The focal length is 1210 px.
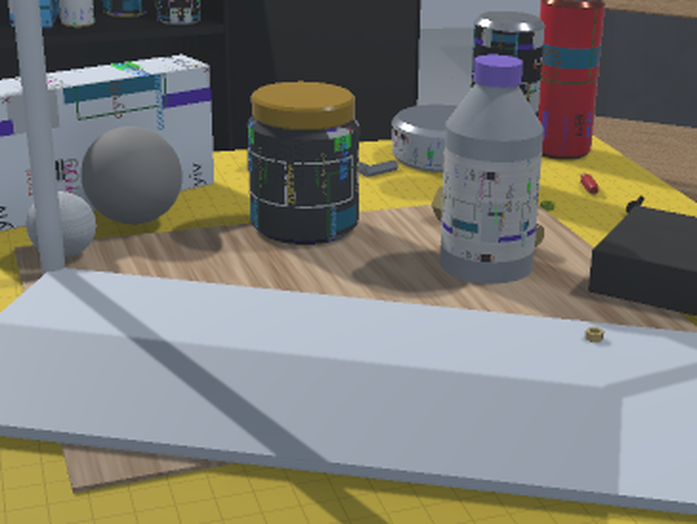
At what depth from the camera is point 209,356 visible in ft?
2.20

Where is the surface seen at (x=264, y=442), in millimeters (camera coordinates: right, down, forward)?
(-40, 87, 589)

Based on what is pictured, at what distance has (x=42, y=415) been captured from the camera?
614mm

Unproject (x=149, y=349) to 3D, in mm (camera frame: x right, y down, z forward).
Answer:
(-107, 48, 679)

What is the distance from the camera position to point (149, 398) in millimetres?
629

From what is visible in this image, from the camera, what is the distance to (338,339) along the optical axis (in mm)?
691

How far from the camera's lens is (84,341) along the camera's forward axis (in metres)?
0.69

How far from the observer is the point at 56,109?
853 mm

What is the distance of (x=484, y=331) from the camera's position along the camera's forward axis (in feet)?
2.30

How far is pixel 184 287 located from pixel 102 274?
0.181ft

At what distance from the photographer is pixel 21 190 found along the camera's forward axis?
2.808 ft

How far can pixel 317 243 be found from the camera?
32.92 inches

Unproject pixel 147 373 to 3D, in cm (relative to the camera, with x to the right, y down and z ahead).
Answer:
(-10.4, 5.9, 65.3)
